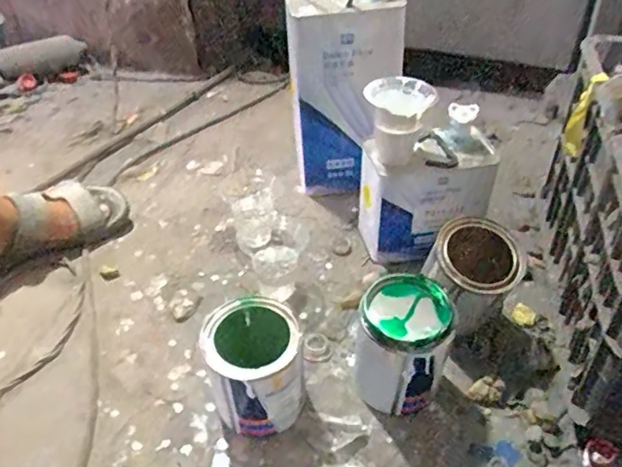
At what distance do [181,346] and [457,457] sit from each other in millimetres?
372

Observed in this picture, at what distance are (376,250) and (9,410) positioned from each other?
1.738 feet

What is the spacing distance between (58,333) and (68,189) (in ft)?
0.780

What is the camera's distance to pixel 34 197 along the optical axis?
0.878 m

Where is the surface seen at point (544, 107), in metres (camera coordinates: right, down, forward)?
(0.477, -0.256, 1.176)

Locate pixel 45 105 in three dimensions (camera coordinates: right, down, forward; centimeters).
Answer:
(-58.2, -28.0, 128.3)

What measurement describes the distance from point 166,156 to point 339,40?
430 mm

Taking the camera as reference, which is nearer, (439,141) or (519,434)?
(519,434)

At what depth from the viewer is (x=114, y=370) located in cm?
73.9

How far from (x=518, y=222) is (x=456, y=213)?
0.720 ft

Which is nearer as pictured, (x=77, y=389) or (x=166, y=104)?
(x=77, y=389)

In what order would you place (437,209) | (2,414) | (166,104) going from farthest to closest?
1. (166,104)
2. (437,209)
3. (2,414)

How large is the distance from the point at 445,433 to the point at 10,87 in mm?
1194

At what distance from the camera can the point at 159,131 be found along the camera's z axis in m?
1.187

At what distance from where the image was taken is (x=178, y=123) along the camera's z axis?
3.966 ft

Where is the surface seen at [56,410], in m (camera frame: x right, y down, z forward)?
(-0.311, 0.217, 0.703)

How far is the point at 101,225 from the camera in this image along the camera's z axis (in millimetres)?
916

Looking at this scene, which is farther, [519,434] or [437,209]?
[437,209]

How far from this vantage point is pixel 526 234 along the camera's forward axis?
0.932m

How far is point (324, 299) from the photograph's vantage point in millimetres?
826

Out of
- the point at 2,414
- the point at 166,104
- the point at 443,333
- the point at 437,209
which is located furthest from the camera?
the point at 166,104

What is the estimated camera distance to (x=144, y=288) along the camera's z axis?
851 millimetres

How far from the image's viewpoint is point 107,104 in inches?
51.08
